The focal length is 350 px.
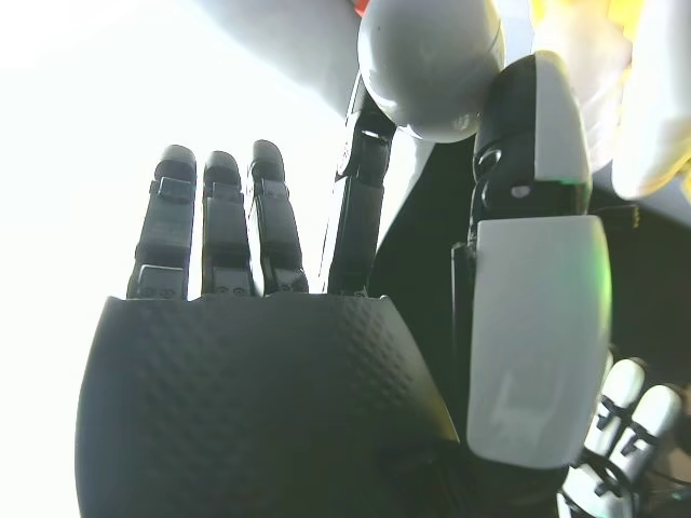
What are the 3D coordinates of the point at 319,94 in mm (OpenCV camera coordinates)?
(-36, -235, 436)

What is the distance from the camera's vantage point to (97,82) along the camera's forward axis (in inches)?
10.40

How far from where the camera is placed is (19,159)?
10.35 inches

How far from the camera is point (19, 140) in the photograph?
0.256 metres

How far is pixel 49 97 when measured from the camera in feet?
0.823

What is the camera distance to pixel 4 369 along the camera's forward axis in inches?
12.90

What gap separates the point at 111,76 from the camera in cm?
26.8

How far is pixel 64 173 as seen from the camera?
0.288 meters

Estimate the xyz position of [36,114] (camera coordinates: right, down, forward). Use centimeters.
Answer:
(-24.3, -12.8, 25.2)

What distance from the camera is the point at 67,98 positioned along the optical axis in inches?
10.15

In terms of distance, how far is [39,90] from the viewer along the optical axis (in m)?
0.245

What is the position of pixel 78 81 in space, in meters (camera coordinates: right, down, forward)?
(-0.212, -0.155, 0.256)
